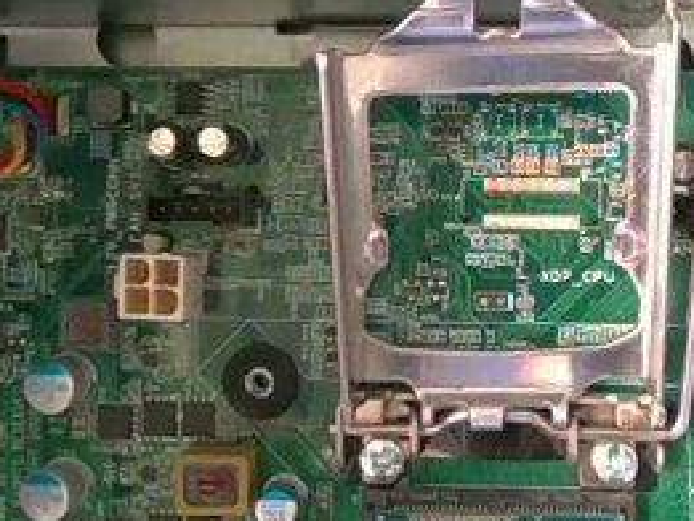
From this vantage point, how far off is the socket at pixel (490, 509)?
Answer: Approx. 15.9 cm.
Which one's nearer, point (538, 89) or point (591, 147)?
Answer: Point (538, 89).
Would you say point (575, 368) sits under 30 cm away from the camera?
Answer: Yes.
At what distance from the camera does point (99, 299) appear?
Answer: Approx. 16.9 cm.
what is distance of point (70, 73) to the camera
Answer: Approx. 16.8 cm.
How far off is point (261, 299) from whoever took this picture?
Answer: Approx. 16.7 cm.
For this image, determine the depth of point (275, 126).
Answer: Approx. 16.6 cm.
How far apart, point to point, are point (99, 299) and the socket at pixel (490, 509)?
Answer: Approx. 6.9 cm.
